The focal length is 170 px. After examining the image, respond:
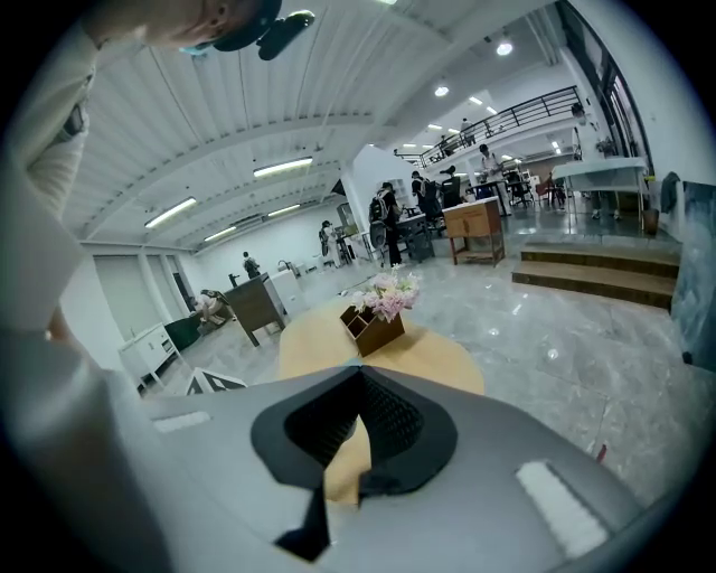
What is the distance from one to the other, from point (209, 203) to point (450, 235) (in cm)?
483.1

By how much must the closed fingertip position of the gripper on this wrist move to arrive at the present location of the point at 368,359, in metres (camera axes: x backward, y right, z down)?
(-0.358, 0.032, 0.164)

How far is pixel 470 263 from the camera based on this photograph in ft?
6.301

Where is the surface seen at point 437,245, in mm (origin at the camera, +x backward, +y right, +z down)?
(-2590, 1278, -639)

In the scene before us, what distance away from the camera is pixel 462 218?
65.77 inches

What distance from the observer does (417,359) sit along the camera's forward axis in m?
0.399

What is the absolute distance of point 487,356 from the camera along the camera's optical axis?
741 mm

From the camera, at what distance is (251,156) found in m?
2.249

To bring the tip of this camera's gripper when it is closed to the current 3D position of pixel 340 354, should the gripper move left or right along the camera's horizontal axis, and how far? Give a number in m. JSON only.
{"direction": "left", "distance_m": 0.056}

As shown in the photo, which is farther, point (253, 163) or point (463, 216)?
point (253, 163)

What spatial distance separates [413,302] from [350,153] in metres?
4.263

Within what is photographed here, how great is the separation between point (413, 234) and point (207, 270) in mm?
5650

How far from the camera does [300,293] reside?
3311 mm

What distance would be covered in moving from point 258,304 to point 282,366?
146.6 cm

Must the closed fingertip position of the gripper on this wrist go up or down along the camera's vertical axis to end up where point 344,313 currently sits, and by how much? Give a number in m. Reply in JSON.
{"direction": "down", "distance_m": 0.059}

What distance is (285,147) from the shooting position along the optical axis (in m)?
2.443

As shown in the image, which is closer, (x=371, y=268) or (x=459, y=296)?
(x=459, y=296)

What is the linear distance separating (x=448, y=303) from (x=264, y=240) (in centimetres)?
476.4

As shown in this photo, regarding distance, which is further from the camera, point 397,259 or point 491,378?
point 397,259

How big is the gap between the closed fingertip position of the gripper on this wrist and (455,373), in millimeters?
336

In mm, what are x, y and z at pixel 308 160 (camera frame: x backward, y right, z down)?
(-2723, -982, -2361)

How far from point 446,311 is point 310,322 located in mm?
1039

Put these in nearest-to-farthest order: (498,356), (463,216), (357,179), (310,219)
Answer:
(498,356) < (463,216) < (357,179) < (310,219)

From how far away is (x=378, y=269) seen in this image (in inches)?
126.89

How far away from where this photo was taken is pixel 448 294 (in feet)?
4.846

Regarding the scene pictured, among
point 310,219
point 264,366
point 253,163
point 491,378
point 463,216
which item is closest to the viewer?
point 491,378

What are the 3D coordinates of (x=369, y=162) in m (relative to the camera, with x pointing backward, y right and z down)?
(-4.054, 0.269, -3.345)
